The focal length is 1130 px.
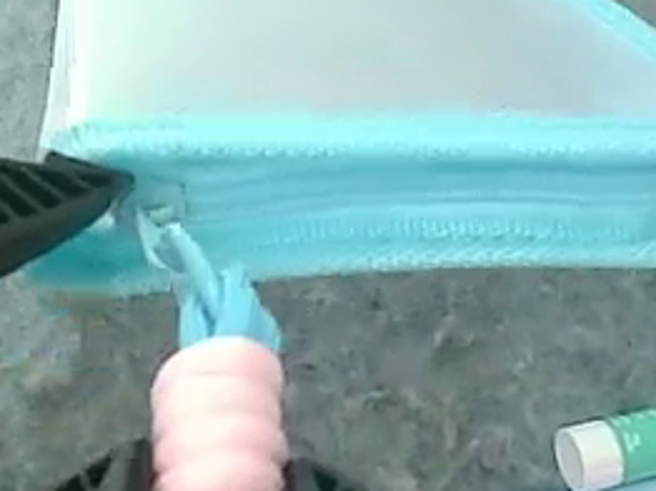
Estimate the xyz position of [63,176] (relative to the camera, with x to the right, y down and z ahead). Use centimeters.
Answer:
(-4.0, -1.0, 16.9)

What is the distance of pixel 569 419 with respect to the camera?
342 millimetres

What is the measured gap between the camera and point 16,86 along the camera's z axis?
0.339m

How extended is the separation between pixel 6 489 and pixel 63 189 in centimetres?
16.9

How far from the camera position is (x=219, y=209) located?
0.635 ft

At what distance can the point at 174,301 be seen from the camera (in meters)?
0.329

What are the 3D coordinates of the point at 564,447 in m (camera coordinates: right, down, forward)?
(0.070, 0.060, 0.334)

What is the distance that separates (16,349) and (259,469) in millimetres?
206

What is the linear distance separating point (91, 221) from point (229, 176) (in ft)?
0.090

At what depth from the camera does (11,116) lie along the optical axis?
0.336m

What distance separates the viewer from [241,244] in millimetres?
197

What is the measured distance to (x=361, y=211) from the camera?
20.4cm

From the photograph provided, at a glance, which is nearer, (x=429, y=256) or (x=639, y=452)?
(x=429, y=256)

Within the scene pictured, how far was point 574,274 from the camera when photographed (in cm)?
35.4

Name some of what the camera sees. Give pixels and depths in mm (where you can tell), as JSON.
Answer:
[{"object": "teal cord", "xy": [209, 306]}, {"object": "pink charm", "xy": [224, 422], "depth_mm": 130}]

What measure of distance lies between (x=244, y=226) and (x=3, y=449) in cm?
15.2

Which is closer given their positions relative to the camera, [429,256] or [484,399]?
[429,256]
